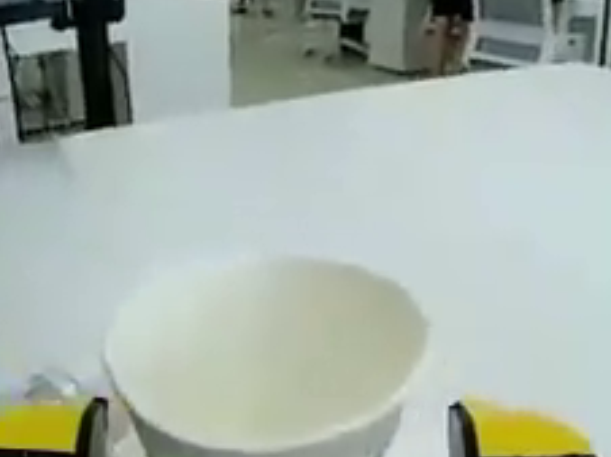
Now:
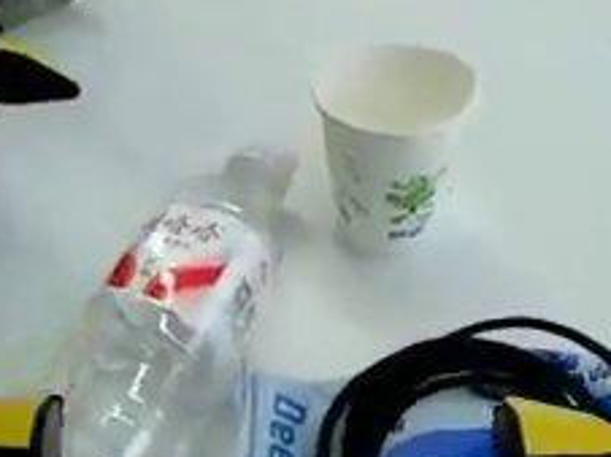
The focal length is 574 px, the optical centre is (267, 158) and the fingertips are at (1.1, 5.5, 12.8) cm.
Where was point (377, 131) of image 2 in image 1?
[184, 436]
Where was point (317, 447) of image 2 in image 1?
out of view
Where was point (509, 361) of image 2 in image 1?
out of view
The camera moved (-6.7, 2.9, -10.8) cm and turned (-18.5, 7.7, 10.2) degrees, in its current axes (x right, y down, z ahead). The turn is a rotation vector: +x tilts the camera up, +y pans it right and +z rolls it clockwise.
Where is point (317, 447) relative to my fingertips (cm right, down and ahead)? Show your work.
Same point in image 1: out of view, so can't triangulate
Estimated depth ~ 18.2 cm
Right of the camera ~ 1.8 cm
Down from the camera ~ 10.1 cm
Offset = (right, down, depth) - fingertips = (1.8, 10.1, 18.2) - (1.1, 5.5, 12.8) = (0.7, 4.6, 5.4) cm
Would closing now pinch that exact spot? no
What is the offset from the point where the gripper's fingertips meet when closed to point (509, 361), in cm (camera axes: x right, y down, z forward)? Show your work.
Same point in image 1: out of view, so can't triangulate
Estimated depth ~ 19.8 cm
Right of the camera ~ 9.4 cm
Down from the camera ~ 7.9 cm
Offset = (right, down, depth) - fingertips = (9.4, 7.9, 19.8) - (1.1, 5.5, 12.8) = (8.3, 2.4, 7.0) cm
Would closing now pinch that exact spot? no
